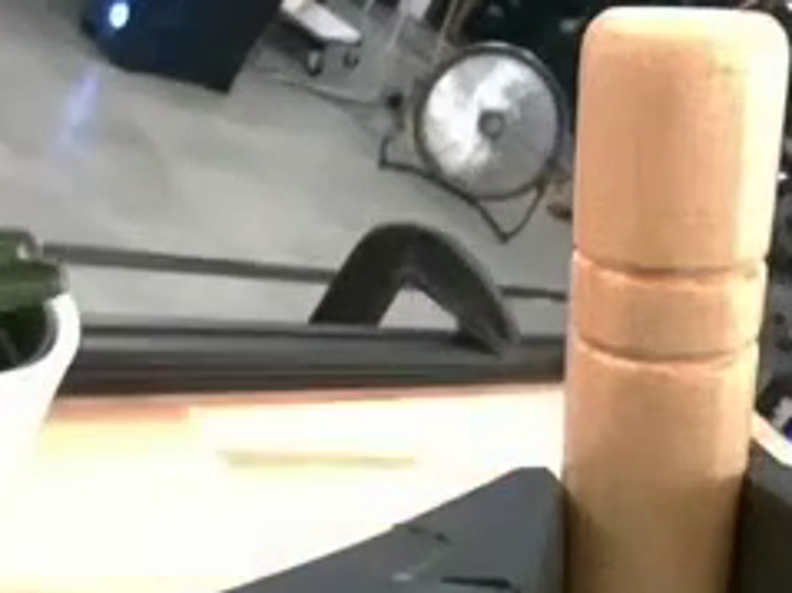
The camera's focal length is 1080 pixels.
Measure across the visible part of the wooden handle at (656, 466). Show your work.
Actual size ≈ 1.6 cm
Edge pixels: (565, 459), (743, 474)
Apparent size = √((743 − 565)² + (474 − 459)²) = 179 px
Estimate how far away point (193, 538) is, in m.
0.325
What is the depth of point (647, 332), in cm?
9.3
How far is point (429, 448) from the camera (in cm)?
45.4
